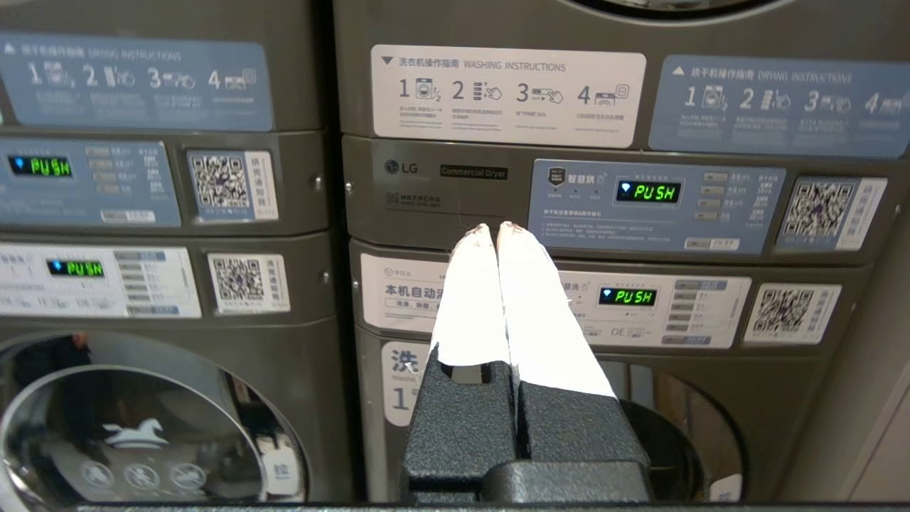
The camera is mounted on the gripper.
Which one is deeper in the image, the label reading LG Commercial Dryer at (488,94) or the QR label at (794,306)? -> QR label
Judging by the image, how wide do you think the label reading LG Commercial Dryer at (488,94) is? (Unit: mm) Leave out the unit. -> 93
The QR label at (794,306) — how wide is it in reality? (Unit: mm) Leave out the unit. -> 103
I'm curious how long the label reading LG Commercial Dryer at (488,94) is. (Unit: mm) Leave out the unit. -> 283
